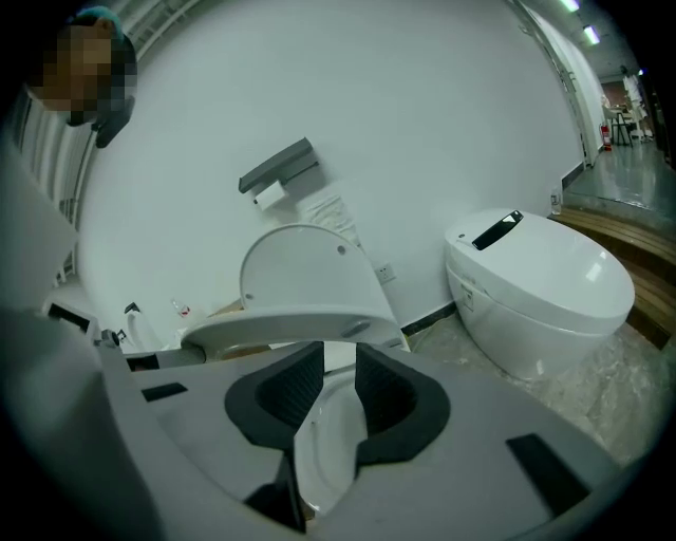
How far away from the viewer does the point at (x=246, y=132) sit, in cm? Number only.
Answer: 46
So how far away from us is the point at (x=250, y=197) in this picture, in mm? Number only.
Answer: 561
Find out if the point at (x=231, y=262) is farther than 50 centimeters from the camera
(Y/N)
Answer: Y
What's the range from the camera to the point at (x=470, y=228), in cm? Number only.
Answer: 49
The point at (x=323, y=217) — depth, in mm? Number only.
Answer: 348
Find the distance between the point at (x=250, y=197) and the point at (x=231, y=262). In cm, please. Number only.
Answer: 31
